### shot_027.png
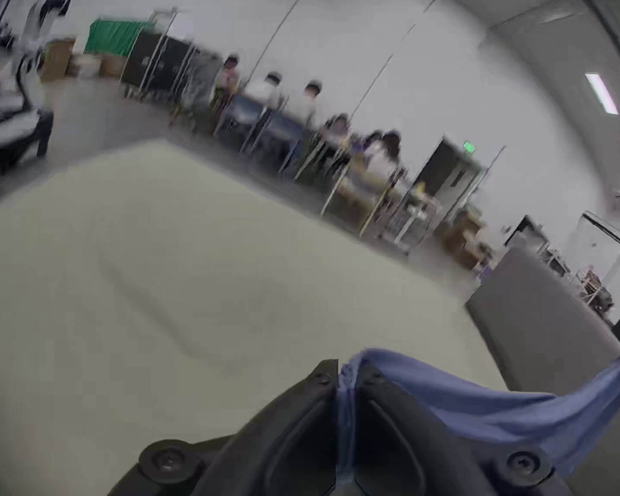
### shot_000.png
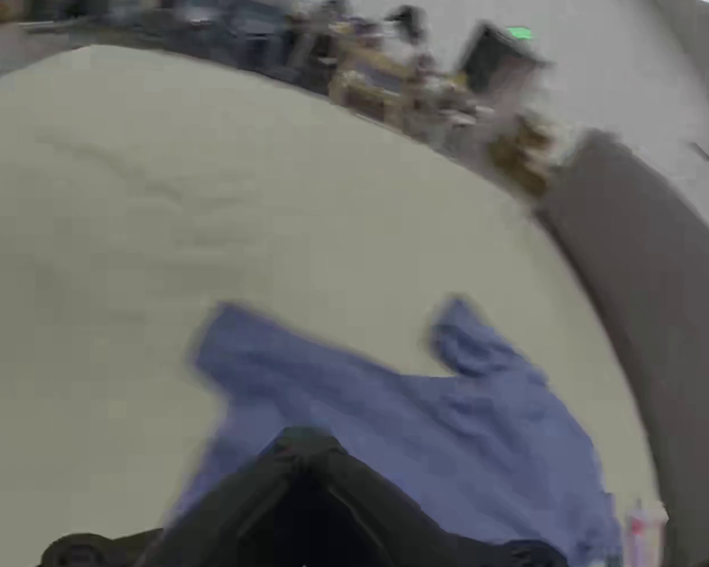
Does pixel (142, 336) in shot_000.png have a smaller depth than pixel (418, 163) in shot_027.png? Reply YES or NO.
YES

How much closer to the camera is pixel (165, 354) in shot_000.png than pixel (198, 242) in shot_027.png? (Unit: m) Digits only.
0.431

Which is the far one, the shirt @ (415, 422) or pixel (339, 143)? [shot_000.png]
pixel (339, 143)

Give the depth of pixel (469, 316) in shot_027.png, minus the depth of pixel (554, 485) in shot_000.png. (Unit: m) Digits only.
0.846

